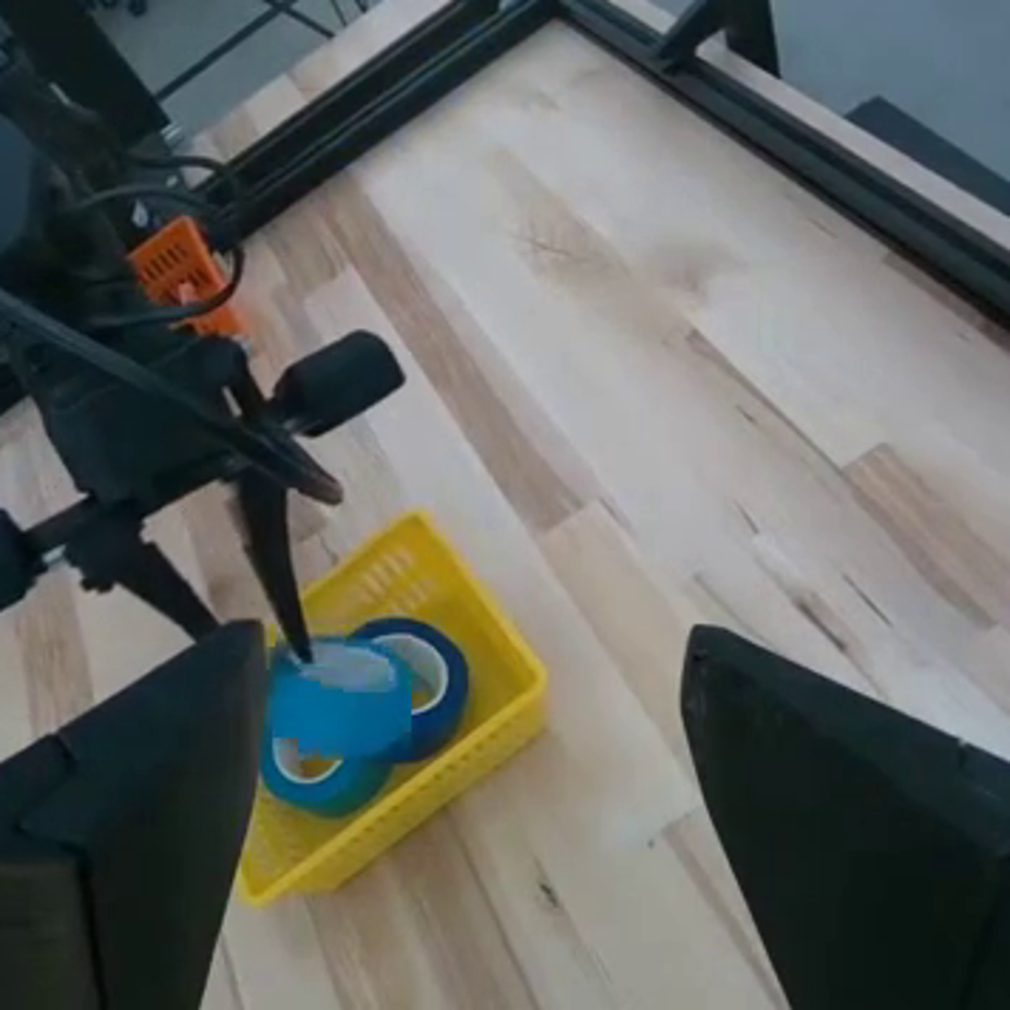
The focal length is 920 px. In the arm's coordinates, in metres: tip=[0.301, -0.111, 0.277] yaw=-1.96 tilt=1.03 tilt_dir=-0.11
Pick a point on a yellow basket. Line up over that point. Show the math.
Yellow basket: at (404, 574)
Spot straight below the gripper: (760, 981)
Offset right in the image ≈ -0.123 m
Offset up in the image ≈ 0.178 m
Image right, in the arm's axes = (cos(yaw), sin(yaw)) = (cos(-1.96), sin(-1.96)) = (-0.379, -0.925)
Image up, in the arm's axes = (-sin(yaw), cos(yaw)) = (0.925, -0.379)
Move = offset right × image right + offset up × image up = -0.123 × (-0.379, -0.925) + 0.178 × (0.925, -0.379) = (0.211, 0.046) m
Target = tip + move = (0.301, -0.111) + (0.211, 0.046) = (0.512, -0.065) m
Distance to move = √(0.211² + 0.046²) = 0.216 m
Lined up before moving (within 0.02 m)? 0.216 ≥ 0.02, so no
